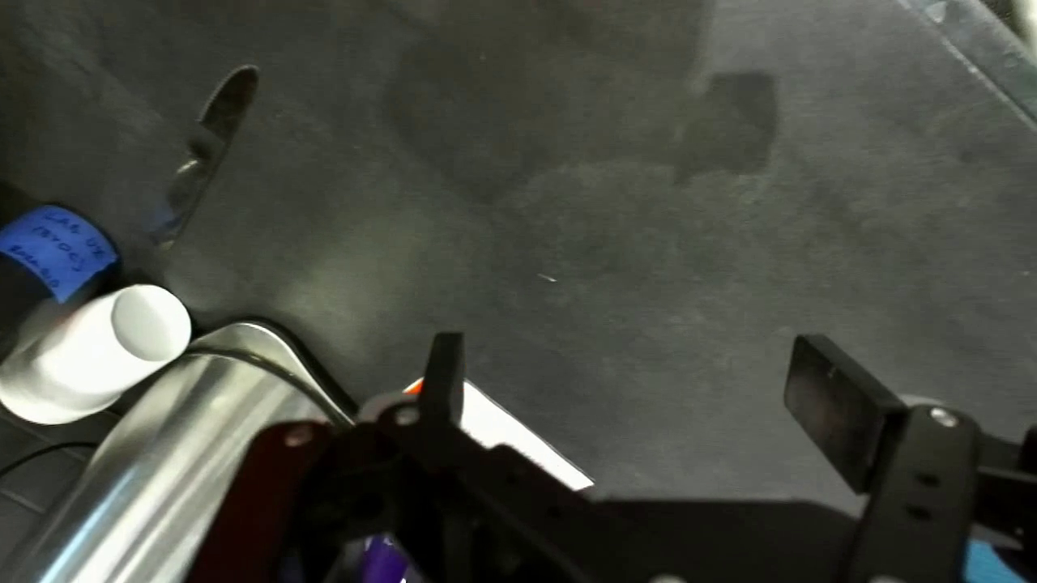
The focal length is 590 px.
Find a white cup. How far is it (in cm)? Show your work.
Pixel: (124, 334)
Edge pixels: (68, 319), (120, 394)
Size in pixels = sqrt((120 - 68)^2 + (394 - 319)^2) = 91 px
True size: about 5.7 cm
Distance from the camera = focal length * true size / size in pixels = 590 * 5.7 / 91 = 37.0 cm
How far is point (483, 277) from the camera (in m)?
0.33
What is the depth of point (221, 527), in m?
0.09
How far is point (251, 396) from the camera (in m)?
0.39
